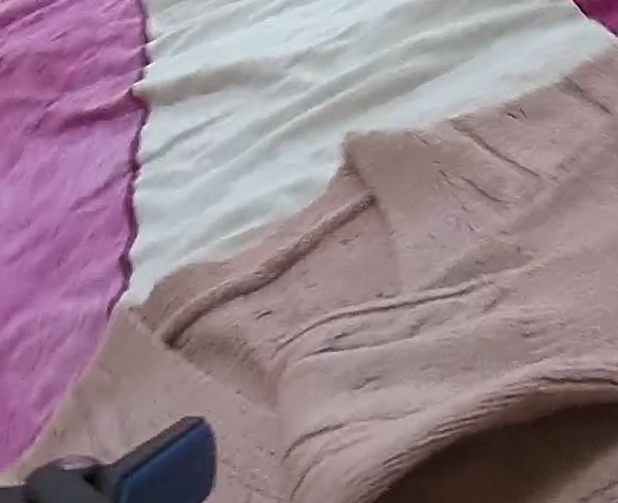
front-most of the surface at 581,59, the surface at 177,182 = The surface at 581,59.
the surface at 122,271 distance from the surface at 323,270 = 15.9 cm.
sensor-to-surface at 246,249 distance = 34.5 cm.
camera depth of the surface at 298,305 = 29.4 cm.
